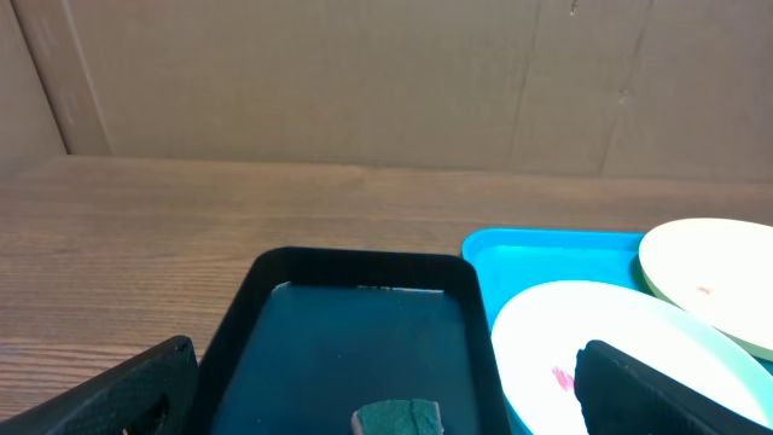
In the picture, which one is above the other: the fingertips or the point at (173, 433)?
the fingertips
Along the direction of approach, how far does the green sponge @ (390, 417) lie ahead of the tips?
~8.2 cm
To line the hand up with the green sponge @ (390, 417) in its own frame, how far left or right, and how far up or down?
0.2 cm right / 13.1 cm down
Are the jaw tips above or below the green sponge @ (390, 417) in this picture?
above
